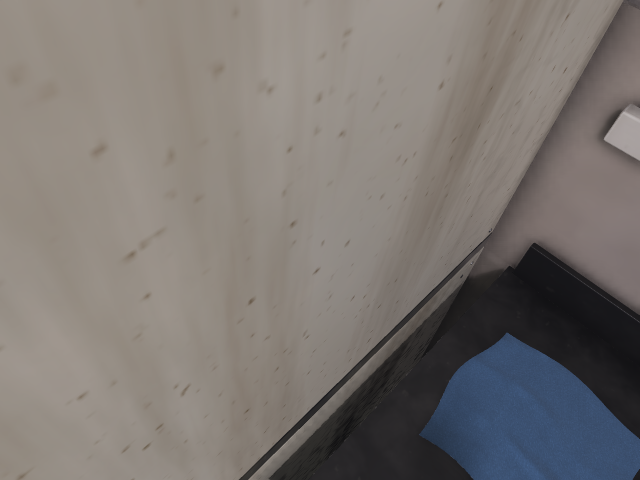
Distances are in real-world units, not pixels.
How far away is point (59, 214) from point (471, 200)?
1.464 ft

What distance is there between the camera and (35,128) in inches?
4.97

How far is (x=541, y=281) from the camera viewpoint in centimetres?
74.2

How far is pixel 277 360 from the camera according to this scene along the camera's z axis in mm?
384

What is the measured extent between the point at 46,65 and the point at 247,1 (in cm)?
6.0

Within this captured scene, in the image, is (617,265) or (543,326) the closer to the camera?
(617,265)

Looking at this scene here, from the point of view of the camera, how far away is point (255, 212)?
228 millimetres

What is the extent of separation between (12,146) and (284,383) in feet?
1.135

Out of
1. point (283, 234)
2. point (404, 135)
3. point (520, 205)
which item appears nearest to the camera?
point (283, 234)

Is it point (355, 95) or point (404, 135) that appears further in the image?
point (404, 135)

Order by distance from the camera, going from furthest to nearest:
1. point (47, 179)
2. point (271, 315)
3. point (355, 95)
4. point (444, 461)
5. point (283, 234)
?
point (444, 461)
point (271, 315)
point (283, 234)
point (355, 95)
point (47, 179)

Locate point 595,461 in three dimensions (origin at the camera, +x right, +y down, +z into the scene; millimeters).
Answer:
(326, 262, 622)

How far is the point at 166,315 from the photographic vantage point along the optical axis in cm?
22.6

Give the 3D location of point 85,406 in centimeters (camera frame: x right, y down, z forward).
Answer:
(-10.0, 7.1, 22.4)

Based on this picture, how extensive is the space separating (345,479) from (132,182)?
1.711ft

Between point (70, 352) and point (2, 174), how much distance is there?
0.287 feet

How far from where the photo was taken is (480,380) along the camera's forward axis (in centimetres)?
67.1

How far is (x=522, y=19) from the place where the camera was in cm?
32.1

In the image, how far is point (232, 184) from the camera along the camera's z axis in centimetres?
20.2

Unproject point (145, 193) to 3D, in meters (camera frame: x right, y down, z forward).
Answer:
(-0.056, -0.015, 0.169)

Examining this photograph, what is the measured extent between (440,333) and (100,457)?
841mm

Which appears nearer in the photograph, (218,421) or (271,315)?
(271,315)

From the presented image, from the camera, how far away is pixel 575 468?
0.615m
